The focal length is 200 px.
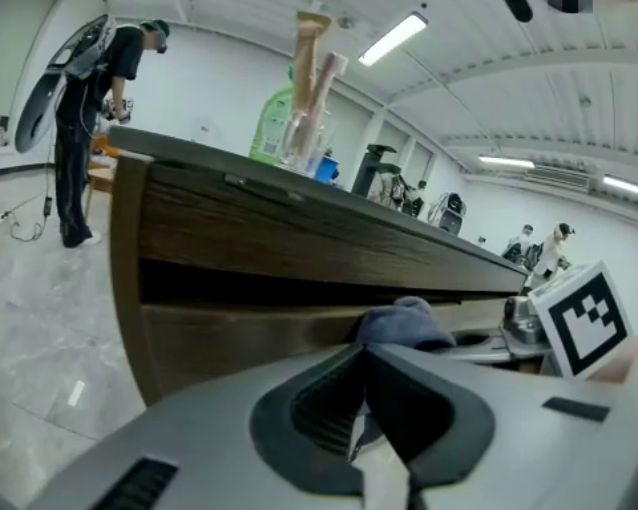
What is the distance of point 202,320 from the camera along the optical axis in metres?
0.123

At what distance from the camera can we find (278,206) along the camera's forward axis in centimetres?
11.3

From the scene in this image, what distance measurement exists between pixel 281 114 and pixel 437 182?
474.6 centimetres

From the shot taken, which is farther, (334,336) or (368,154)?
(368,154)

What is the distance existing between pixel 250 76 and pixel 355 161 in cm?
238.5

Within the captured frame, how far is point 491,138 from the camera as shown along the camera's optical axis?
234.3cm

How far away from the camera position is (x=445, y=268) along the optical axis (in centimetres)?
19.4

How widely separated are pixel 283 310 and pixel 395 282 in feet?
0.324

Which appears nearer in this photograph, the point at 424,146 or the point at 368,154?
the point at 368,154

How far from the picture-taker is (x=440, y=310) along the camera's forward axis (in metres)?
0.236

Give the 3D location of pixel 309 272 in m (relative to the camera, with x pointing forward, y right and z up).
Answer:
(0.136, -0.007, -0.012)

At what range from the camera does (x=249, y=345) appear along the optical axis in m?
0.144

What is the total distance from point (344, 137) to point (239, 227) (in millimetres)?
4004

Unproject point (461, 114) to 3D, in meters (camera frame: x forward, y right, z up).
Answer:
(2.391, 2.315, 2.402)

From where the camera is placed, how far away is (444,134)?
3346mm

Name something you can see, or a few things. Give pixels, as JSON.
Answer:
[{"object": "person", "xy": [79, 108]}]

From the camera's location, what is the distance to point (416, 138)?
3.587 m
